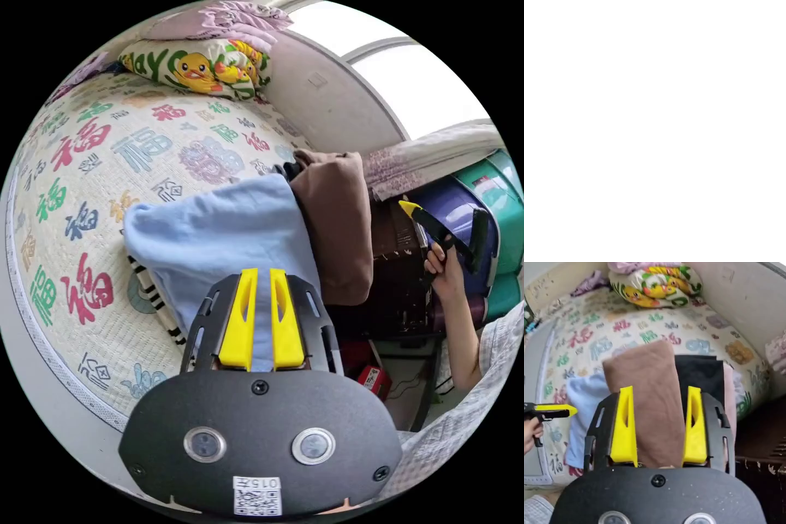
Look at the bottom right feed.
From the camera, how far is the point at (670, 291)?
The depth is 72.1 cm.
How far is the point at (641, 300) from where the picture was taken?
Somewhere near 75.0 cm.
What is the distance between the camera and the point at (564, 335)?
Looks like 79.6 cm.
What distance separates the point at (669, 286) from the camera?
69.5 cm, roughly.
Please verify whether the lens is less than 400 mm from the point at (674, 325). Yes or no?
No.
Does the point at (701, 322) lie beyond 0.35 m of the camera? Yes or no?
Yes.
